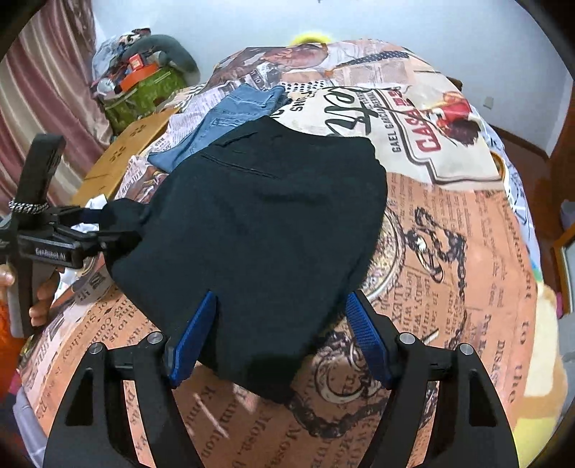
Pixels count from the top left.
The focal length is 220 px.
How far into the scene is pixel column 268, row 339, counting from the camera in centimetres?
Approximately 10.3 cm.
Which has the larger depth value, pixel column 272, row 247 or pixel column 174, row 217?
Pixel column 174, row 217.
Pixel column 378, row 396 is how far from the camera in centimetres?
Approximately 9.1 cm.
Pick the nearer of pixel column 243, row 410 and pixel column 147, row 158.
Pixel column 243, row 410.
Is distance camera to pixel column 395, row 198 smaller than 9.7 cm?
No.
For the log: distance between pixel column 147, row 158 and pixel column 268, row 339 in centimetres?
Approximately 52.6 cm.
